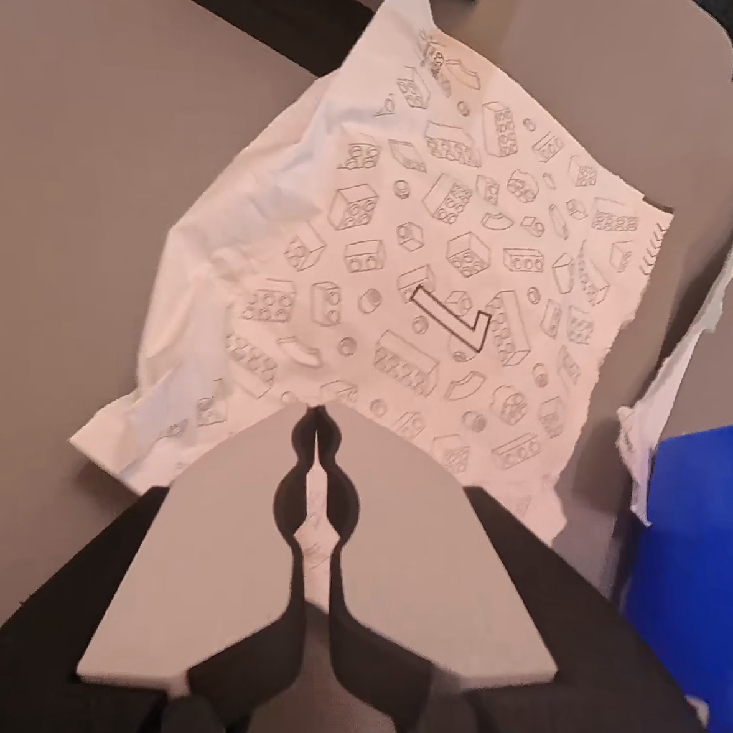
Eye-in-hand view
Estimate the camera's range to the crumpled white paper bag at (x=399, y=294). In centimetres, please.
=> Approximately 20.2 cm.
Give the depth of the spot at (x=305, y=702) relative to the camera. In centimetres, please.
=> About 16.7 cm from the camera.
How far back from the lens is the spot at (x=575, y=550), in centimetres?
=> Roughly 22.6 cm.
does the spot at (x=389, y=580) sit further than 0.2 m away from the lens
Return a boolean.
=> false
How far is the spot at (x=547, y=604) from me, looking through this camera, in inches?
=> Estimated at 2.8 in.
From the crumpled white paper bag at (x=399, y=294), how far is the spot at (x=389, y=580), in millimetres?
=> Somewhere around 142 mm.
